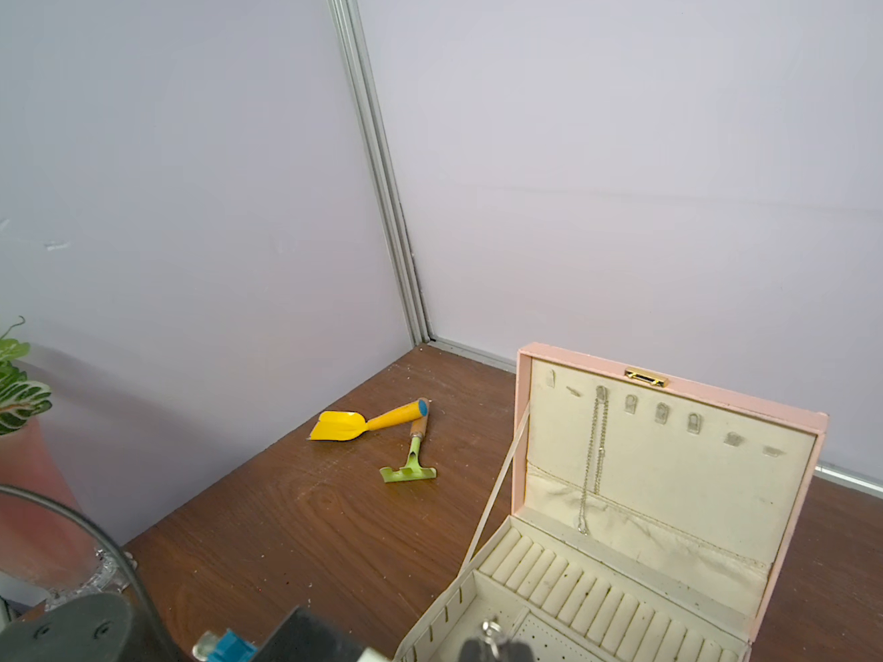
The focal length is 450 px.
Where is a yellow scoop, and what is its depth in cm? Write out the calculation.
Pixel: (338, 424)
Edge pixels: (313, 428), (426, 413)
Size in the image = sqrt((426 - 313)^2 + (428 - 413)^2) = 114 px
Real size ≈ 19.9 cm
Depth = focal length * real size / size in the image = 450 * 19.9 / 114 = 78.6 cm
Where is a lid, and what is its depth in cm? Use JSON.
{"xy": [663, 469], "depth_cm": 36.6}
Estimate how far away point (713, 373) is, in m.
0.597
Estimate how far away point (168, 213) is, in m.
0.577
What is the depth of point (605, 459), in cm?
39.9
